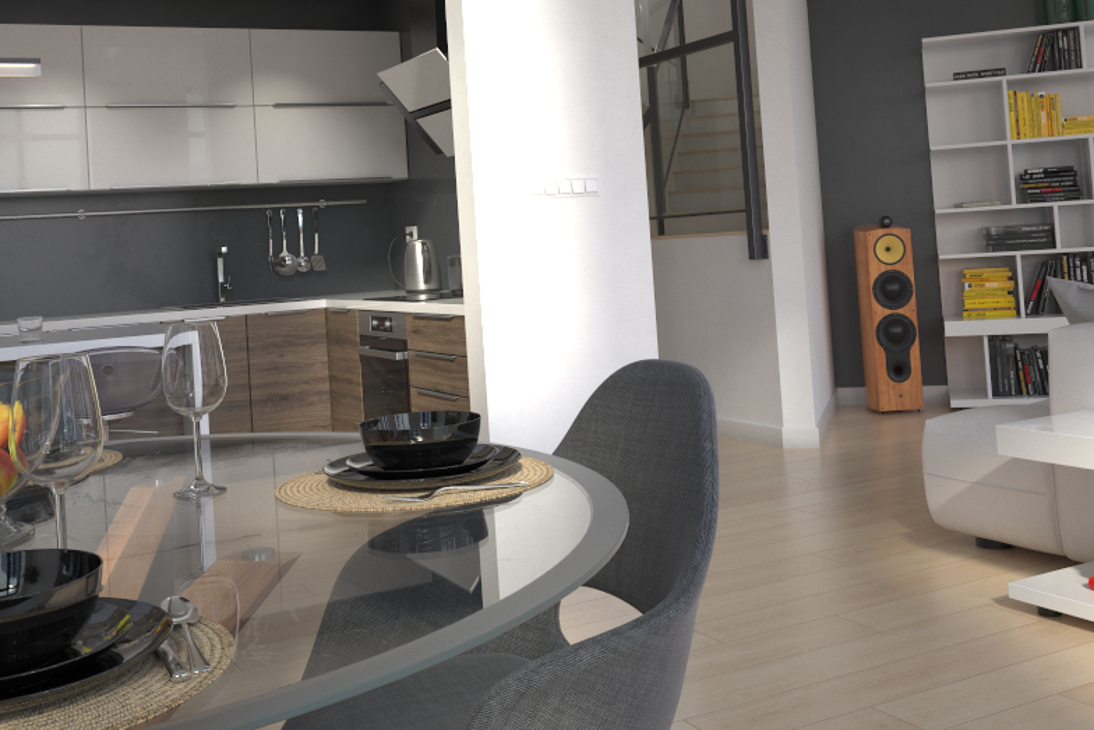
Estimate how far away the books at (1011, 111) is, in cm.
682.6
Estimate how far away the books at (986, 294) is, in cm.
686.9
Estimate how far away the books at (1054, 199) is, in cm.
674.5
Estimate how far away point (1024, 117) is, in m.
6.797
